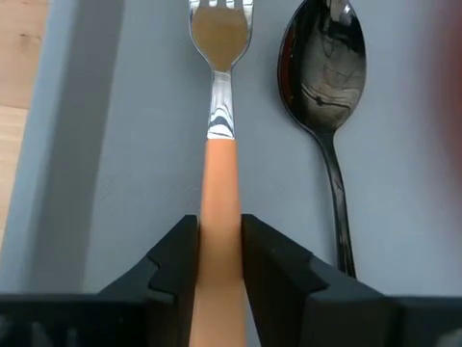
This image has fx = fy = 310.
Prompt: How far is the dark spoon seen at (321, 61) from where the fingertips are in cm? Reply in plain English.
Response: Roughly 8 cm.

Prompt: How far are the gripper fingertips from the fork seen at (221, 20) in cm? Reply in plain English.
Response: About 7 cm.

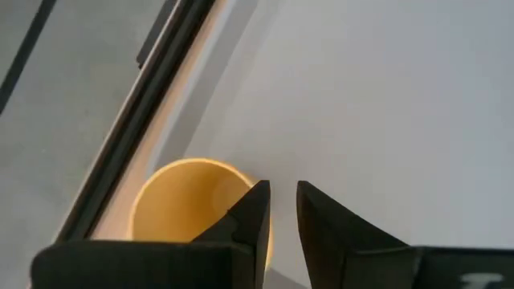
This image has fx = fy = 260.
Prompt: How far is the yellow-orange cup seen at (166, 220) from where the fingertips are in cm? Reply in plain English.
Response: Roughly 10 cm.

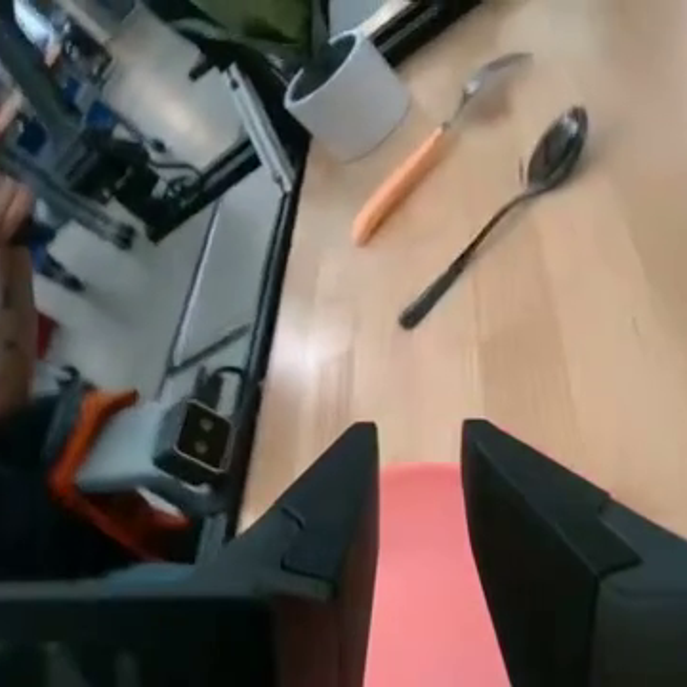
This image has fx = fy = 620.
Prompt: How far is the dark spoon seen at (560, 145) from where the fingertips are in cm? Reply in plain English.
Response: Roughly 32 cm.

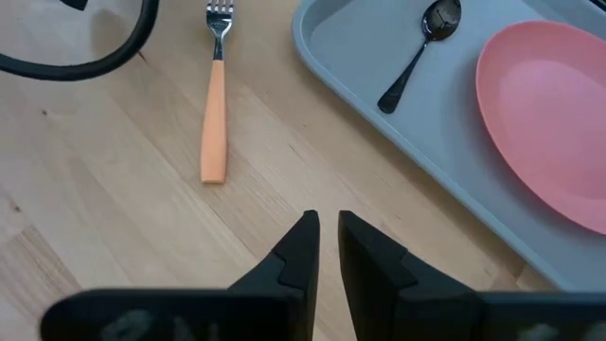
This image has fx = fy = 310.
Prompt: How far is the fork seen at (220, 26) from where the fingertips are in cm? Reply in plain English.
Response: Roughly 24 cm.

